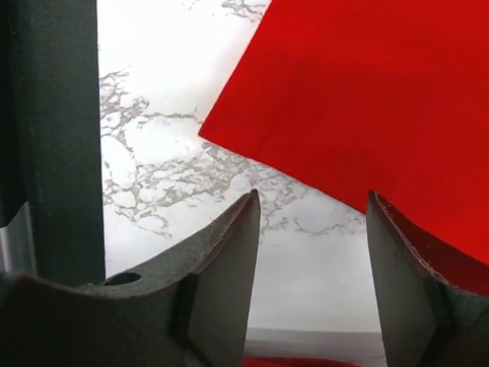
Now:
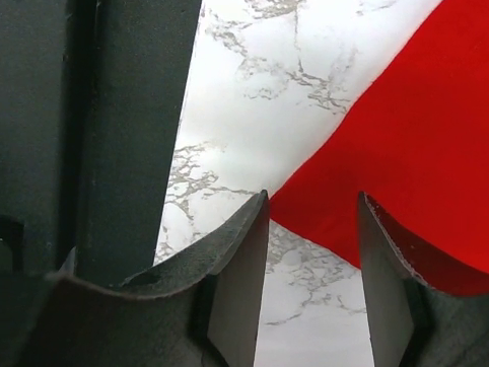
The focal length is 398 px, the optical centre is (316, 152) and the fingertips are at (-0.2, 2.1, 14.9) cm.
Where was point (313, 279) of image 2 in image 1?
[266, 203]
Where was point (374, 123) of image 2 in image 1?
[293, 26]
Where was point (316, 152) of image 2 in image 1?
[241, 64]
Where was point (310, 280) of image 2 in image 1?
[264, 204]
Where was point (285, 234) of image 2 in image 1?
[228, 157]
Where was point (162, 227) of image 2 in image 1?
[104, 163]
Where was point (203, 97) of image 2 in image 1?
[116, 18]
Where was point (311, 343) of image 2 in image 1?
[278, 272]
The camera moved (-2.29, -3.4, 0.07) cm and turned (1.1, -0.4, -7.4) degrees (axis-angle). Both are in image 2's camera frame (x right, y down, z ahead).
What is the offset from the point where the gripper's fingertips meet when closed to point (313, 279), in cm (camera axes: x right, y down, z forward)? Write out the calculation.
Match in image 1: (266, 203)
Lens distortion: small
Without the rotation = (266, 203) rotated by (-1.1, 0.4, 7.4) degrees = (262, 204)
Shift in y = 204 - 279 = -75 px
Pixels from centre = 204 - 152 = 52 px
Depth = (focal length × move down - pixels from centre × move ahead) / shift = (398 × (-3.4) - 52 × 0.07) / (-75) = (-1353.2 - 3.64) / (-75) = -1356.84 / (-75) = 18.1 cm
Right of the camera = (x - centre x) × depth / focal length = (313 - 316) × 18.1 / 398 = -0.1 cm
Down from the camera = (y - centre y) × depth / focal length = (279 - 152) × 18.1 / 398 = 5.8 cm
Offset = (right, down, depth) - fingertips = (-0.1, 5.8, 18.1) - (-0.2, 2.1, 14.9) = (0.1, 3.7, 3.2) cm
Would the fingertips close on that exact spot? no
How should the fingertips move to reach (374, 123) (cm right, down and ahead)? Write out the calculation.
Match in image 1: (293, 26)
Lens distortion: small
Without the rotation = (293, 26) rotated by (-1.1, 0.4, 7.4) degrees = (312, 33)
Shift in y = 33 - 123 = -90 px
Pixels from centre = 33 - 152 = -119 px
Depth = (focal length × move down - pixels from centre × move ahead) / shift = (398 × (-3.4) - (-119) × 0.07) / (-90) = (-1353.2 - (-8.33)) / (-90) = -1344.87 / (-90) = 14.9 cm
Right of the camera = (x - centre x) × depth / focal length = (374 - 316) × 14.9 / 398 = 2.2 cm
Down from the camera = (y - centre y) × depth / focal length = (123 - 152) × 14.9 / 398 = -1.1 cm
Offset = (right, down, depth) - fingertips = (2.2, -1.1, 14.9) - (-0.2, 2.1, 14.9) = (2.4, -3.2, 0.0) cm
Would the fingertips close on that exact spot? no
